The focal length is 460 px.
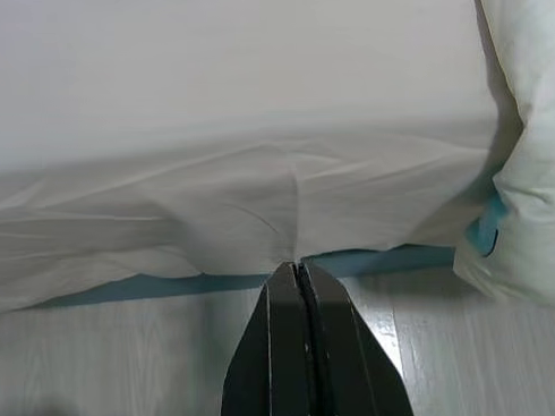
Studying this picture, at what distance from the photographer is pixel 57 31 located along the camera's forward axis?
32.3cm

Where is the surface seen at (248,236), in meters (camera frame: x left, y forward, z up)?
(0.022, 0.357, -0.022)

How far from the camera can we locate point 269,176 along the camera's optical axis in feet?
1.02

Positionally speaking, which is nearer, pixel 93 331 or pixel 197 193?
pixel 197 193

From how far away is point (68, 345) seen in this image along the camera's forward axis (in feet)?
2.26

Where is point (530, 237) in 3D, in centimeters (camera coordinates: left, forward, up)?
(-15.2, 27.8, -1.8)

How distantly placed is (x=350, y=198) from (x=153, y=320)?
18.29 inches

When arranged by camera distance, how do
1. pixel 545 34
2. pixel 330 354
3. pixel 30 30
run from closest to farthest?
pixel 330 354
pixel 545 34
pixel 30 30

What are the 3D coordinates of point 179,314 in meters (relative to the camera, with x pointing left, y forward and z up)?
(0.149, 0.691, -0.162)

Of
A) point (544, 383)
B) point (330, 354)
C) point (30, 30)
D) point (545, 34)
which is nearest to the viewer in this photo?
point (330, 354)

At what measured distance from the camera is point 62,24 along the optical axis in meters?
0.33

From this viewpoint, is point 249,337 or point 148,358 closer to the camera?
point 249,337

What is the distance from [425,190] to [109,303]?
1.798 ft

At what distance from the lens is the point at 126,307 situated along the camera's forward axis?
70.0 centimetres

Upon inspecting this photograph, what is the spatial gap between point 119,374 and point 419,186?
549 mm

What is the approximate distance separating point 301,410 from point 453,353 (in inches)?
25.63

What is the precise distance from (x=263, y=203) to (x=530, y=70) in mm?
185

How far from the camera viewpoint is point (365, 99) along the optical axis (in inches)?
11.85

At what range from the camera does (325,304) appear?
8.4 cm

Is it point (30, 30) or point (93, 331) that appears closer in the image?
point (30, 30)

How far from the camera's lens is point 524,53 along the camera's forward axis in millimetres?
276

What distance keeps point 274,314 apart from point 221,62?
258 mm

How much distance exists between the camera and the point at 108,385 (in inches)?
26.34
